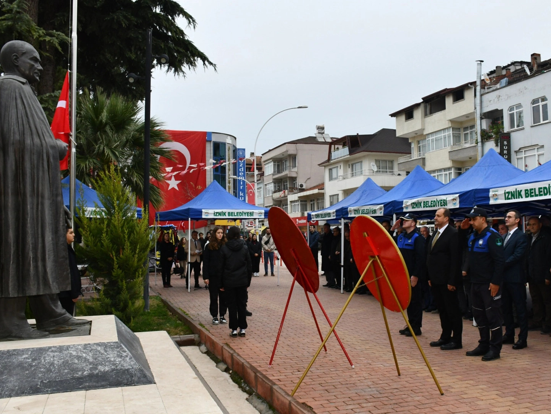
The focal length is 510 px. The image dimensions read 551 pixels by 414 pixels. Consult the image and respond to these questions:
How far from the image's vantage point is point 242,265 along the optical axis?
8895 mm

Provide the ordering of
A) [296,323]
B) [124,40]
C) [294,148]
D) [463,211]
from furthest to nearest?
[294,148]
[124,40]
[463,211]
[296,323]

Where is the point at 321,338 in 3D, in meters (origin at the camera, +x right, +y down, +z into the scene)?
(0.68, 1.96, 7.66)

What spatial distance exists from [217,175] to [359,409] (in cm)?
5514

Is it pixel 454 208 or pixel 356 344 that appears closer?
pixel 356 344

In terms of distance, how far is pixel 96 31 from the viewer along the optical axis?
57.2ft

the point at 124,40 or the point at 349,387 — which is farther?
the point at 124,40

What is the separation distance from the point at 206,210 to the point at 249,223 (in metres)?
43.6

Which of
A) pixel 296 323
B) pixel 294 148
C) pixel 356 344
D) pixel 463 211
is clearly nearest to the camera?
pixel 356 344

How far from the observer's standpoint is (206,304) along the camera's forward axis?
43.0 feet

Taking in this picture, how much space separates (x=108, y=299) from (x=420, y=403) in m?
6.02

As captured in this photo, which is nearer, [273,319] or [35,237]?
[35,237]

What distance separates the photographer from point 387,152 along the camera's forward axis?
56435mm

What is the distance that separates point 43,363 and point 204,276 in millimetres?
5482

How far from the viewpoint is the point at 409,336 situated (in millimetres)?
8779

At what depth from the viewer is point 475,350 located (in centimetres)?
719

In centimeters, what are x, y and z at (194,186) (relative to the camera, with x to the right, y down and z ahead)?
(-518, -132, 3317)

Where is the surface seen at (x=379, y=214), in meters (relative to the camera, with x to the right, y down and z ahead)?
(2.88, 0.21, 14.25)

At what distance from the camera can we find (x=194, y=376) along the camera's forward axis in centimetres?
607

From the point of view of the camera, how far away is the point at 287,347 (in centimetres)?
793

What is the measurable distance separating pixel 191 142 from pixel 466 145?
23373 mm

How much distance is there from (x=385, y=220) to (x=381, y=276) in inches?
384

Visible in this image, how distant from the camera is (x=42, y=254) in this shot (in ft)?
17.7
